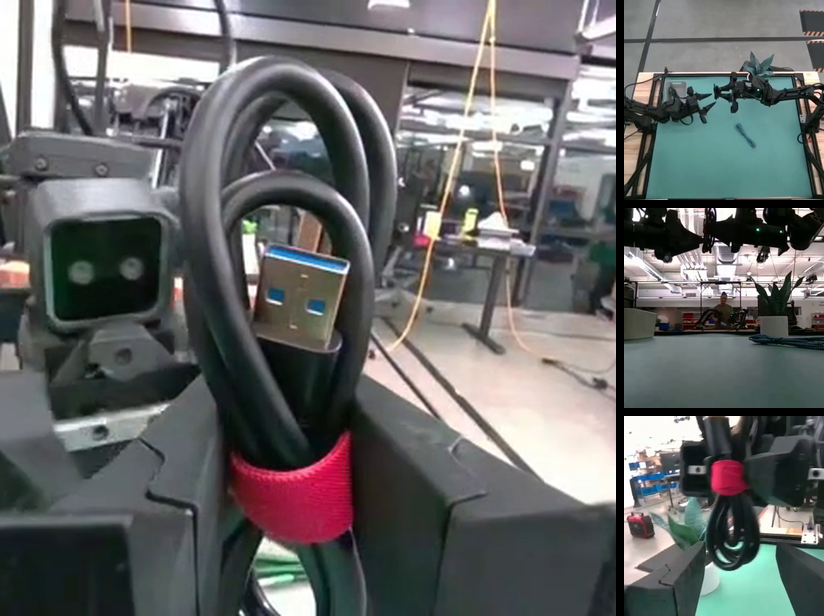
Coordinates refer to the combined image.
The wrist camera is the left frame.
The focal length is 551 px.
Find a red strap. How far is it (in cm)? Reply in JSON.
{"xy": [293, 488], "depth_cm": 8.4}
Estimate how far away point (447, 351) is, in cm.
408.4
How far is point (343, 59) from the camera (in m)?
4.69
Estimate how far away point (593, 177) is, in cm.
474.2
